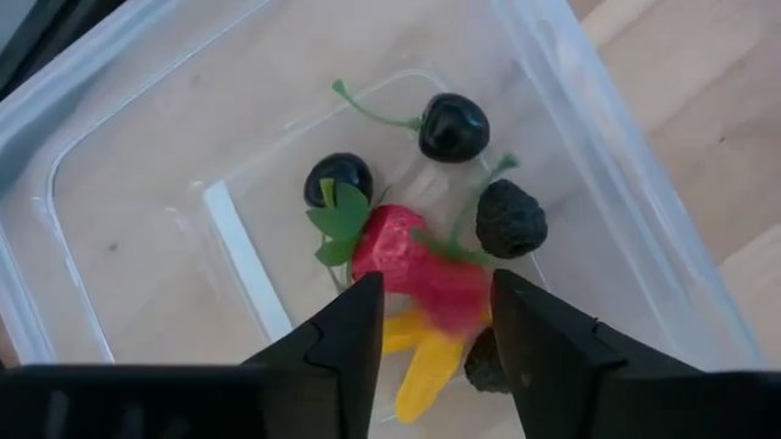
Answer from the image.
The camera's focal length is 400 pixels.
Someone wants to drag the small dark berry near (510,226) to the red strawberry near (388,254). Do they drag it right or left in the picture?
left

Quick one: in the image, is the red strawberry near (388,254) down or up from the dark cherry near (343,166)?
down

When the dark cherry is moved to the small dark berry, does it go right or left in the photo?
right

Say the robot moves its gripper 3 inches forward in the direction it's pointing. Would the fingertips end up past where they'd be level with the dark cherry? Yes or no?
yes

Considering only up and down in the image, which one takes the gripper toward the small dark berry?
up

